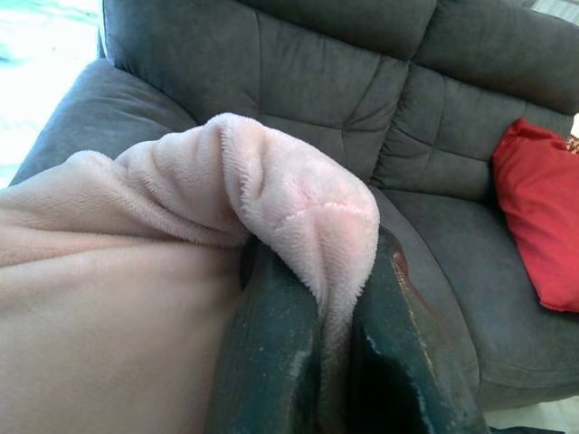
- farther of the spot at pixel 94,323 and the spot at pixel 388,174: The spot at pixel 388,174.
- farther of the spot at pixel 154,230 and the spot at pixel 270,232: The spot at pixel 154,230.
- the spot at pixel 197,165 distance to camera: 3 in.
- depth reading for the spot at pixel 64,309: 3 in.
